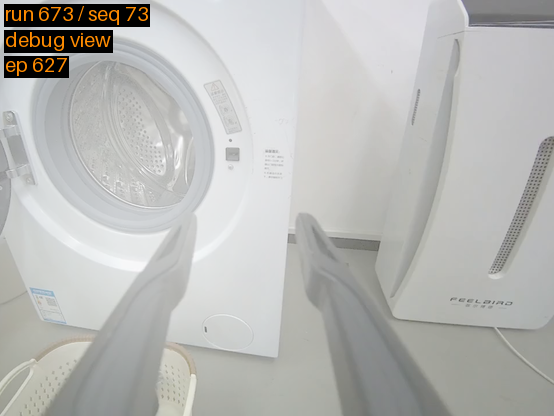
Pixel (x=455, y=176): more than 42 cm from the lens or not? yep
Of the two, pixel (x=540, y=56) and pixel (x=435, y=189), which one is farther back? pixel (x=435, y=189)
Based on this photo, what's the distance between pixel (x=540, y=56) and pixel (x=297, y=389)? approximately 74.1 cm
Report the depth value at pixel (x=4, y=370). approximately 54.7 cm
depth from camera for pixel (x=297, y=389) approximately 60.0 cm
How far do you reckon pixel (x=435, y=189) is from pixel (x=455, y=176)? approximately 6.4 cm
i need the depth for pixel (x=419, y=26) approximately 78.2 cm
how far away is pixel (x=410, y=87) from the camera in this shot approximately 84.1 cm
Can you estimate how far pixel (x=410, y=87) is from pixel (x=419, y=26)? approximately 15.2 cm
